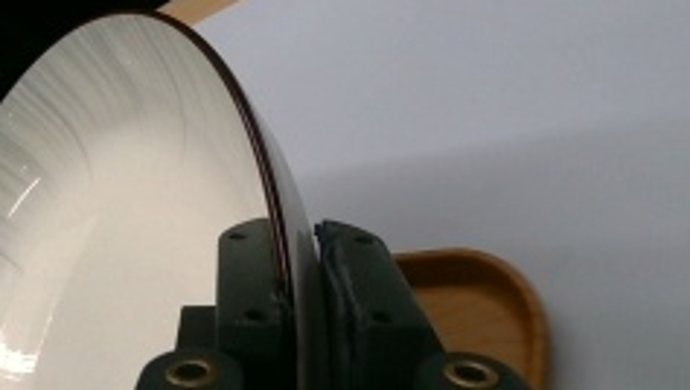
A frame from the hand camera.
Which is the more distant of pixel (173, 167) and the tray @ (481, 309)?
The tray @ (481, 309).
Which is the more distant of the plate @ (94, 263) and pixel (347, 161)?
Pixel (347, 161).
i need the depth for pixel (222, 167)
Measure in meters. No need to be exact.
0.13 m.
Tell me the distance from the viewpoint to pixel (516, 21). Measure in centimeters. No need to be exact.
28 cm.
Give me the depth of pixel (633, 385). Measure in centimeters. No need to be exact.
17 cm.
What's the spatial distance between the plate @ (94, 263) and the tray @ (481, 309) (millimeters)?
119 mm.
